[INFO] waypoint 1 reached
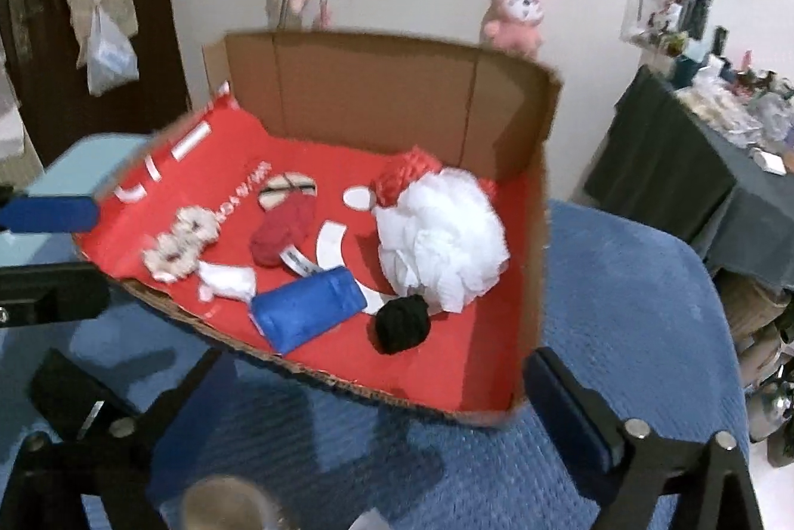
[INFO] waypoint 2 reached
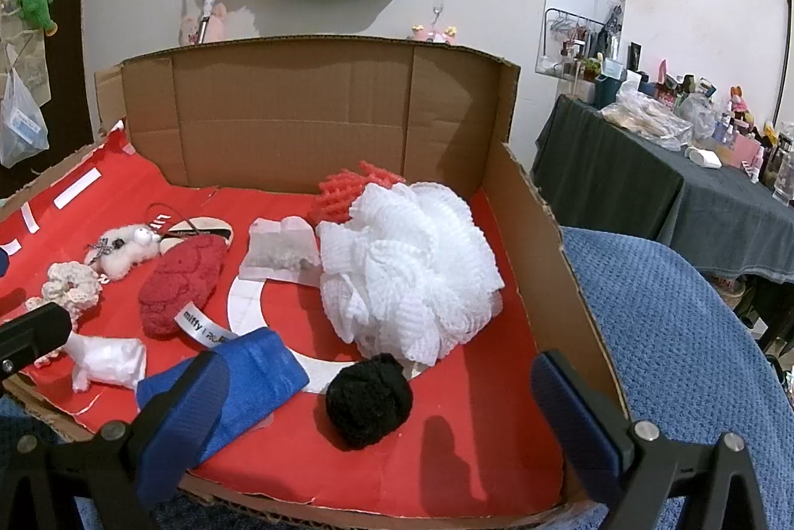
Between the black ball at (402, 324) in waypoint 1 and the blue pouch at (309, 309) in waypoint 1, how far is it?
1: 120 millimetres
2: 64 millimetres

2: 64 millimetres

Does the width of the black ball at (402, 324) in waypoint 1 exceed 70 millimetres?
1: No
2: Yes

1: No

